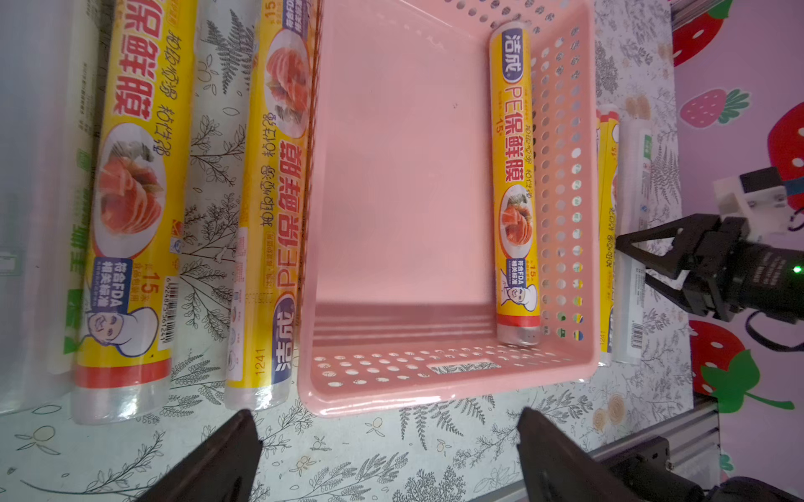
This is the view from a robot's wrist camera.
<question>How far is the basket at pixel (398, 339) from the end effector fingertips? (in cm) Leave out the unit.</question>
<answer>15.3</answer>
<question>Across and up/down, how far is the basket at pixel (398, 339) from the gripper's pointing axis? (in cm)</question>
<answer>0.4 right / 8.2 down</answer>
